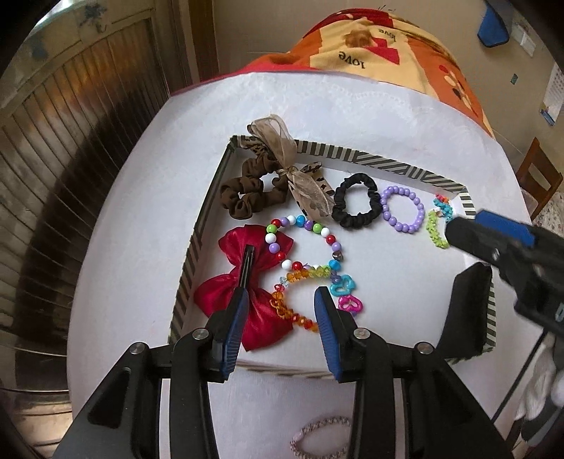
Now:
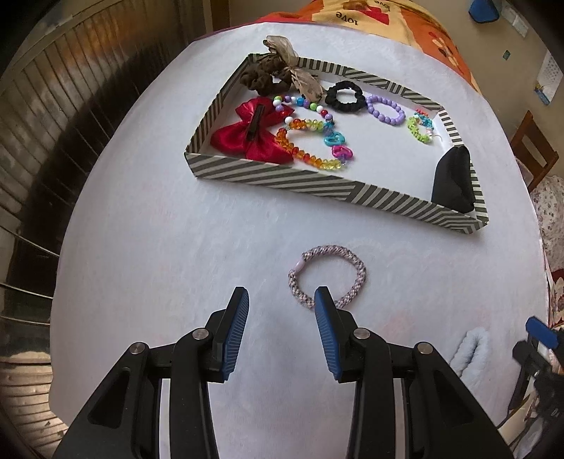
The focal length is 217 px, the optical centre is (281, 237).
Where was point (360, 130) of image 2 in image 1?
[372, 257]
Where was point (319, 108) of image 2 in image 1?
[325, 231]
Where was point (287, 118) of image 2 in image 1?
[285, 263]
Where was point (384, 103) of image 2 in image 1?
[401, 194]
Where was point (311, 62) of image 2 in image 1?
[313, 146]
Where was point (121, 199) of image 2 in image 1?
[114, 351]
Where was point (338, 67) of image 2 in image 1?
[348, 152]
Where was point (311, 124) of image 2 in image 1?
[314, 272]
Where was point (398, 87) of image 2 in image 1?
[419, 171]
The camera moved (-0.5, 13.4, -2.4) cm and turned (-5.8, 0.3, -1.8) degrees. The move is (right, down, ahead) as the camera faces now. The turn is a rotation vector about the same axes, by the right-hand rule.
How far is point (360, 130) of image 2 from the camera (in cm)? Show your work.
Same point in image 1: (372, 257)
Lens distortion: too large to triangulate
Depth by eye ≈ 23.3 cm
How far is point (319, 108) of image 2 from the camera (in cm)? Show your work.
Same point in image 1: (325, 231)
Lens distortion: too large to triangulate
Depth by eye ≈ 23.1 cm
